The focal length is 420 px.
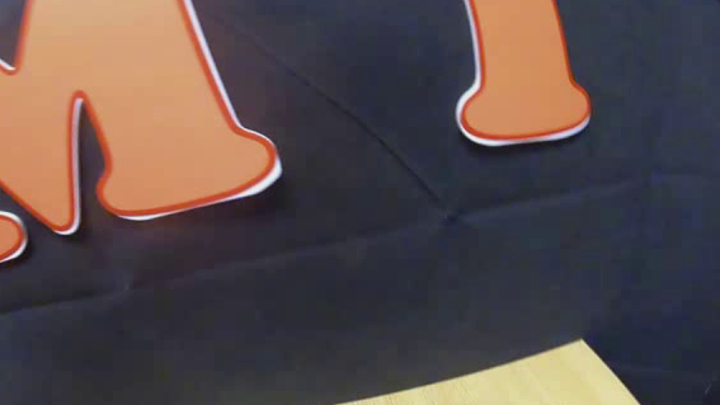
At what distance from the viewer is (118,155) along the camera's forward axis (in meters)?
0.27

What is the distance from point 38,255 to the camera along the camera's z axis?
0.29 m

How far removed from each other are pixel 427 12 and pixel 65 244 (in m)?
0.38

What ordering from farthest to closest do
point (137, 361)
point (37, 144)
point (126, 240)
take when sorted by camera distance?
point (137, 361)
point (126, 240)
point (37, 144)

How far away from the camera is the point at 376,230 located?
1.212ft

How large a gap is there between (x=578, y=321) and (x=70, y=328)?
0.67 meters

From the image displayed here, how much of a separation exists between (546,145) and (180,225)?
35.0 cm

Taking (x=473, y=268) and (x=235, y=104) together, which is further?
(x=473, y=268)

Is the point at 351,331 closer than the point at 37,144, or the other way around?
the point at 37,144

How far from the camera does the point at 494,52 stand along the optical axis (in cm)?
31.7

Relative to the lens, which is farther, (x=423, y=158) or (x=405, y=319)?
(x=405, y=319)

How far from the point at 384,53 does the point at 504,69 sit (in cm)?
11.0

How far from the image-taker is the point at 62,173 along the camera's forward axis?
265mm

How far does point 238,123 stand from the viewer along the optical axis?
0.961ft

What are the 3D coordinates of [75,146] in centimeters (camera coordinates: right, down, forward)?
(-21.1, -6.2, 26.0)

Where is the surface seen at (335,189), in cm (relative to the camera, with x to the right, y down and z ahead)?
(-1.9, -1.2, 34.0)

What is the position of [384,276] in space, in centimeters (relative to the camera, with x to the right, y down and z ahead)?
(2.5, 8.0, 39.7)

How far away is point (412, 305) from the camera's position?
1.400ft

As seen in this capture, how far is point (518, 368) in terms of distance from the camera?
55.2 cm

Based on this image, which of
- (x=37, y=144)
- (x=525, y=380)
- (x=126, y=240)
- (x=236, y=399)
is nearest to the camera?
(x=37, y=144)

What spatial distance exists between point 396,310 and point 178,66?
0.34 metres

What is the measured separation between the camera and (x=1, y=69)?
215 millimetres

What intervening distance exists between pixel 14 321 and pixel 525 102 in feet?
1.91
